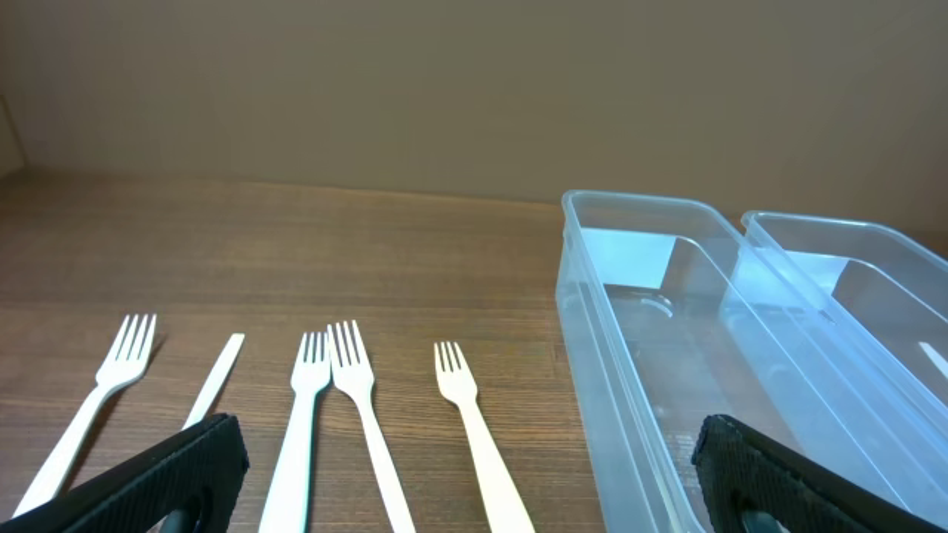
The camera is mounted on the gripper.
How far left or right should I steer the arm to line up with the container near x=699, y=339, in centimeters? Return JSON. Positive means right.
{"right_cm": 19.2}
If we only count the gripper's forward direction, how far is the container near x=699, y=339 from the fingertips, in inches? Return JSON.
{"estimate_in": 10.6}
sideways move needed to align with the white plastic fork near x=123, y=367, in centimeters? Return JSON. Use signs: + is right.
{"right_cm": -24.1}
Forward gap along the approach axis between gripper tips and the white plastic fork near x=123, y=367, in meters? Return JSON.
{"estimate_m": 0.192}
